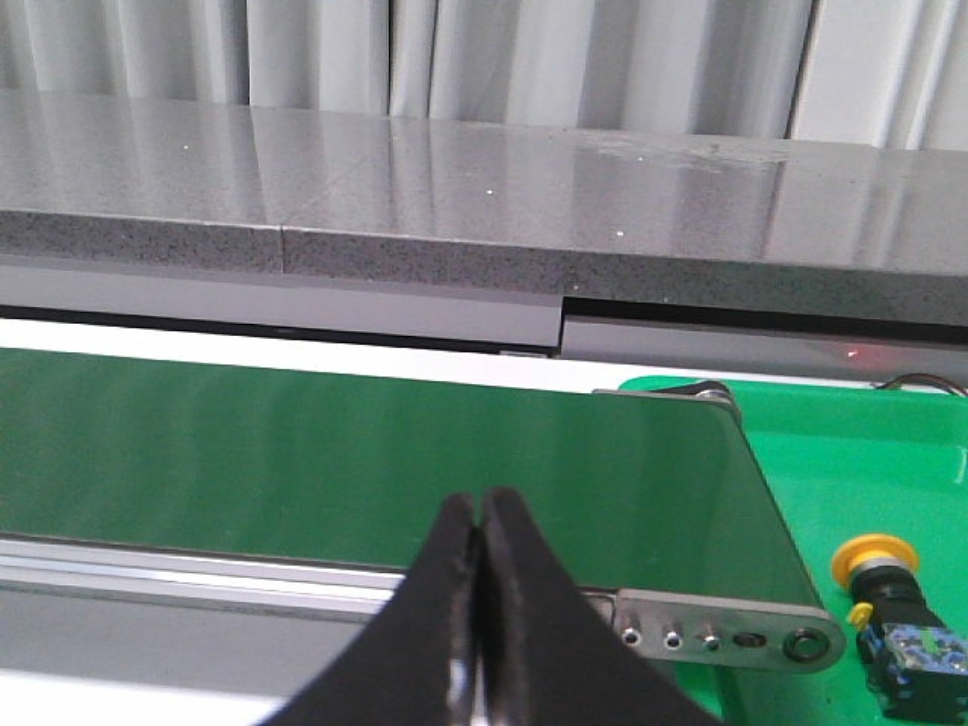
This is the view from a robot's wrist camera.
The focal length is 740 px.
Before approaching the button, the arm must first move 17.7 centimetres to the right and 14.9 centimetres down.
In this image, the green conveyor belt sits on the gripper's left.
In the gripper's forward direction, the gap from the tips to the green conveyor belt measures 20.5 centimetres.
